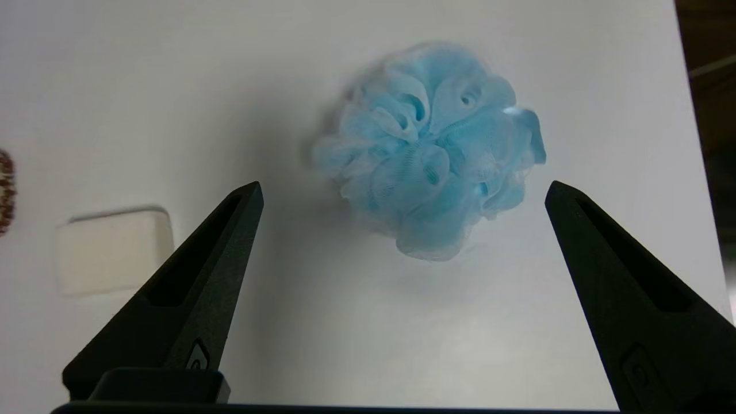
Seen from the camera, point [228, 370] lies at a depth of 30.6 cm.
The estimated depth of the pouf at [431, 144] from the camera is 22.1 cm.
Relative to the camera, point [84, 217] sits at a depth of 31.8 cm.
